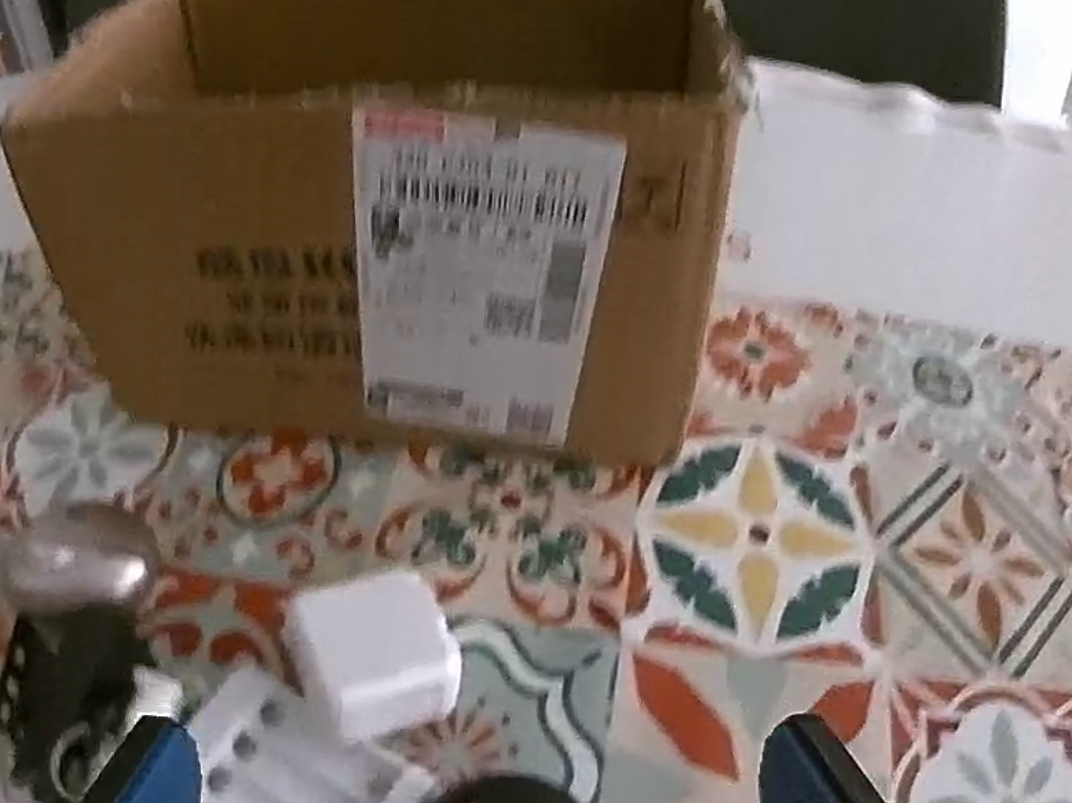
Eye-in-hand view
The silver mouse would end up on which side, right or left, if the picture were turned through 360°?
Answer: left
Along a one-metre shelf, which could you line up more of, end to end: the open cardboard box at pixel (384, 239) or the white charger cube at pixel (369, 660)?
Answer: the white charger cube
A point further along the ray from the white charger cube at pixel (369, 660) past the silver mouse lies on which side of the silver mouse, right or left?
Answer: left
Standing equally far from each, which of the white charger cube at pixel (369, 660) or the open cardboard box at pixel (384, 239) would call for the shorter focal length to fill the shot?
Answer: the open cardboard box
